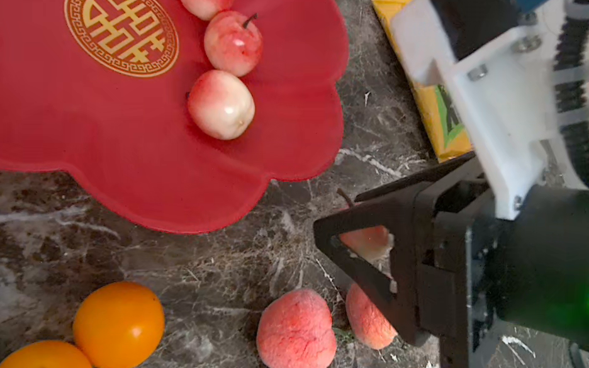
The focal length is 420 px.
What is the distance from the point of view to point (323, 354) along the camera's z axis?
0.689ft

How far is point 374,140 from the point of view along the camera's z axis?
35.7cm

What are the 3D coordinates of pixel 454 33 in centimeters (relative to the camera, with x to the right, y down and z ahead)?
(6.2, -5.4, 15.8)

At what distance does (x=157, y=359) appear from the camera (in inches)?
8.01

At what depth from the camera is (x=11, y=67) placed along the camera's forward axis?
0.211 metres

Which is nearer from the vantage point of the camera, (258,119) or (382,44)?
(258,119)

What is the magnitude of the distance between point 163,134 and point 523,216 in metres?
0.186

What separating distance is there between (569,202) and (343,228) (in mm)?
101

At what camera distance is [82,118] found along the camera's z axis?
0.222 metres

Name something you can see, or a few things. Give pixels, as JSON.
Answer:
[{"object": "yellow bag", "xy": [424, 95]}]

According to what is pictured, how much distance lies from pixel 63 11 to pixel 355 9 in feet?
0.857

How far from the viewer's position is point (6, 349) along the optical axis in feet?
0.576

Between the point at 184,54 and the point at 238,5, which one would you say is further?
the point at 238,5

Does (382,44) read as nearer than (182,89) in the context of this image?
No

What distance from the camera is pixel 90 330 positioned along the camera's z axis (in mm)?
172

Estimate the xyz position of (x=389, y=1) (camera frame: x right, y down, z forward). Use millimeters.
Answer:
(102, -177, 436)

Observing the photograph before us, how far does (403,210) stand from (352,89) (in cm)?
21.5

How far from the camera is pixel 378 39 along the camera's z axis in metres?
0.419
